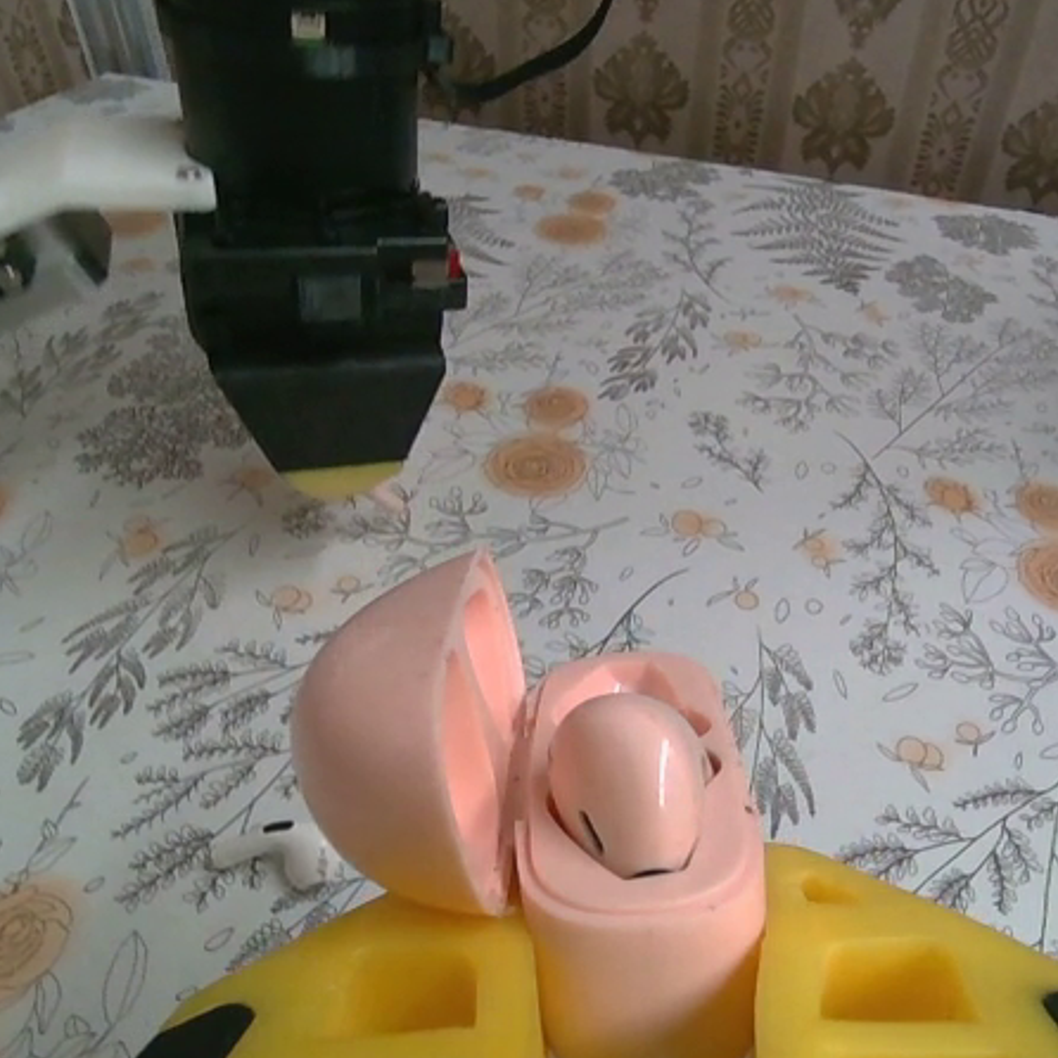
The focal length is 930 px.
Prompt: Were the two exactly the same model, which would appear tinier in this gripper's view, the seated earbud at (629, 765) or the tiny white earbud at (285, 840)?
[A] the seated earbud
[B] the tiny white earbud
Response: [B]

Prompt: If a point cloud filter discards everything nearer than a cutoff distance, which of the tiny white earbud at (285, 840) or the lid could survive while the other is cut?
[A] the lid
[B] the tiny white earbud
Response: [B]

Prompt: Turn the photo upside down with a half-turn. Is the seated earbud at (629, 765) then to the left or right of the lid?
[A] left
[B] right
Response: [A]

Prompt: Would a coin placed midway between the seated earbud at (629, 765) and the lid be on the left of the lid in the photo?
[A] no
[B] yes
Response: [A]

